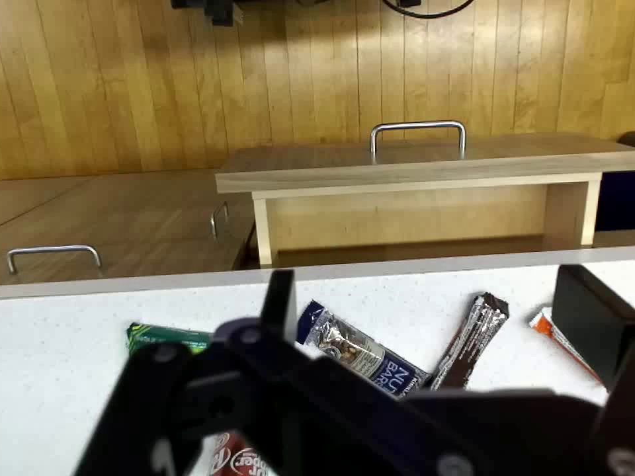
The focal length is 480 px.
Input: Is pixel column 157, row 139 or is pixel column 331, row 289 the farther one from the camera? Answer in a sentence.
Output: The farther one is pixel column 157, row 139.
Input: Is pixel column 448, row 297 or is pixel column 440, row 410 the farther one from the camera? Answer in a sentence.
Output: The farther one is pixel column 448, row 297.
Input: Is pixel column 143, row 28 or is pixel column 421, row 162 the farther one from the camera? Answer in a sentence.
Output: The farther one is pixel column 143, row 28.
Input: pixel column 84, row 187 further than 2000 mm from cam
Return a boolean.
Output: false
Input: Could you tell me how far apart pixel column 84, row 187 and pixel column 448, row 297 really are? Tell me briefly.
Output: Somewhere around 899 mm.
